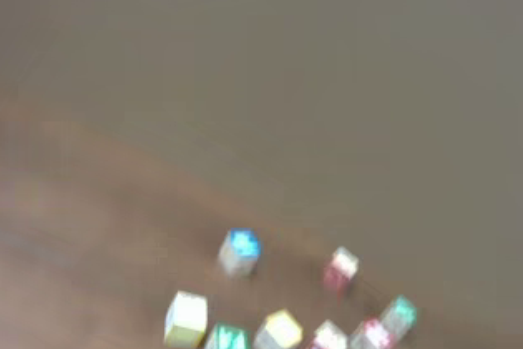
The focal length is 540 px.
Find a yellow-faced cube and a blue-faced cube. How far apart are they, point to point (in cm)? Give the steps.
Yellow-faced cube: at (186, 316), depth ≈ 47.5 cm
Blue-faced cube: at (241, 248), depth ≈ 59.1 cm
Gap across the image ≈ 6.5 cm
Depth gap = 59.1 - 47.5 = 11.6 cm
Total distance = sqrt(gap across the image^2 + depth gap^2) = sqrt(6.5^2 + 11.6^2) = 13.3 cm
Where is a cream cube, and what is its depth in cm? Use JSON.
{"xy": [278, 338], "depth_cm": 50.9}
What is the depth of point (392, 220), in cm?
70.9
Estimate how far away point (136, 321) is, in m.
0.483
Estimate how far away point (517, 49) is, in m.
0.591
